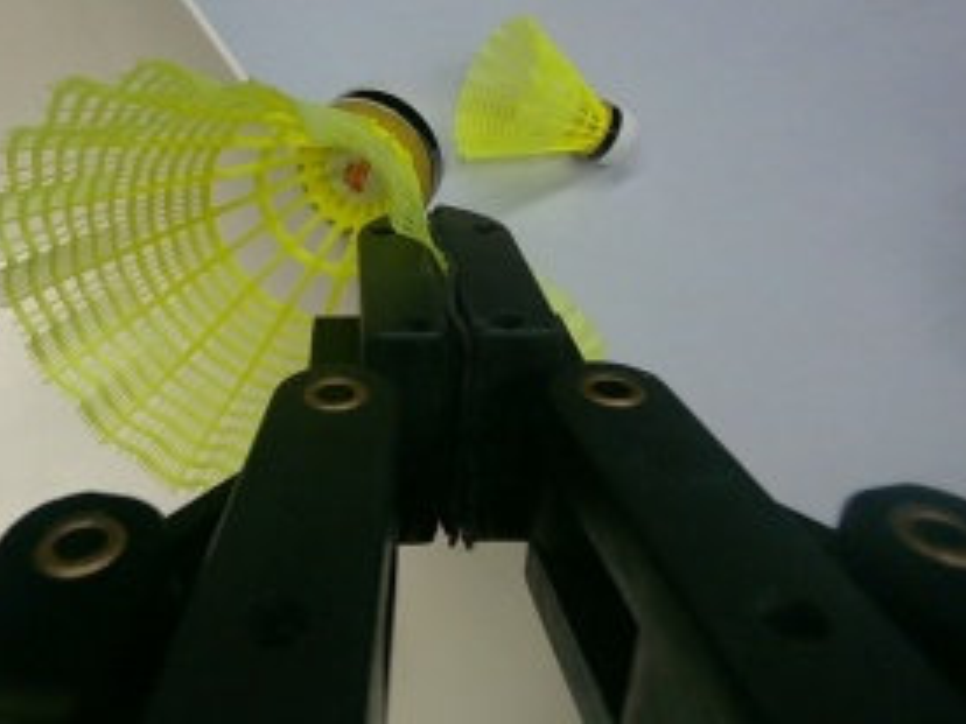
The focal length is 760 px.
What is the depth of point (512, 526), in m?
0.088
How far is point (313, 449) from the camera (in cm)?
7.0
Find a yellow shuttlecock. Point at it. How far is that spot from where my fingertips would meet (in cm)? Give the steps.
Where the fingertips would meet: pixel (442, 318), depth ≈ 11.2 cm
Yellow shuttlecock: pixel (530, 110), depth ≈ 31.7 cm
Ahead = object depth - fingertip depth = 31.7 - 11.2 = 20.5 cm
Right of the fingertips ≈ 5.5 cm
Down from the fingertips ≈ -8.3 cm
Distance = √(ahead² + right² + down²) = √(20.5² + 5.5² + (-8.3)²) = 22.8 cm
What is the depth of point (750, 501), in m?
0.062
